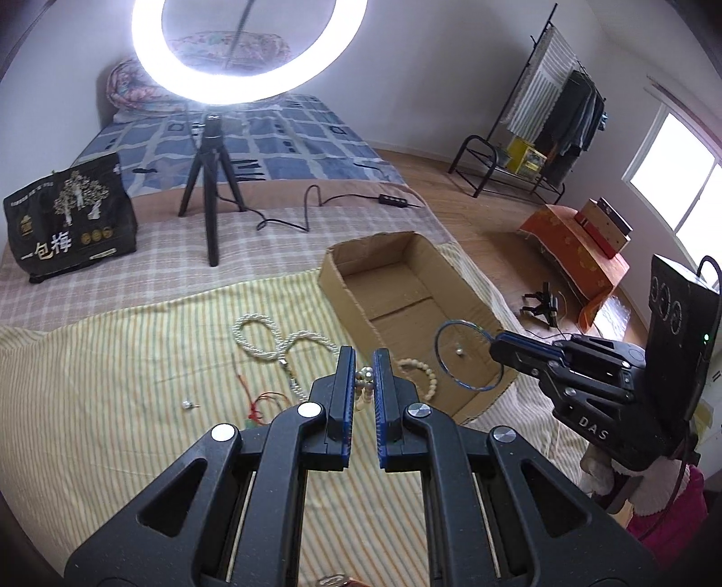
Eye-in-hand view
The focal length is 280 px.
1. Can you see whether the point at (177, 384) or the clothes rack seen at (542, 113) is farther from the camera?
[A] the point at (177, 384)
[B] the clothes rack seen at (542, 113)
[B] the clothes rack seen at (542, 113)
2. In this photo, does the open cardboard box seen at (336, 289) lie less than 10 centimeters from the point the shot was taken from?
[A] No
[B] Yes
[A] No
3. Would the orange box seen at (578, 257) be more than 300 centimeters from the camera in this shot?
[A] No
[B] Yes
[A] No
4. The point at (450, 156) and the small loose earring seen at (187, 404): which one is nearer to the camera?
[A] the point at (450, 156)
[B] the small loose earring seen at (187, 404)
[B] the small loose earring seen at (187, 404)
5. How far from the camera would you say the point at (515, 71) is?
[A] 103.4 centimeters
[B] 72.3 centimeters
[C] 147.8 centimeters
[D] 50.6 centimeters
[C] 147.8 centimeters
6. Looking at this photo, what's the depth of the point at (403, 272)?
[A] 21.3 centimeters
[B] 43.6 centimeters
[B] 43.6 centimeters
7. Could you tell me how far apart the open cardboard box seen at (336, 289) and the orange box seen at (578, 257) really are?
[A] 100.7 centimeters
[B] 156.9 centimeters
[B] 156.9 centimeters
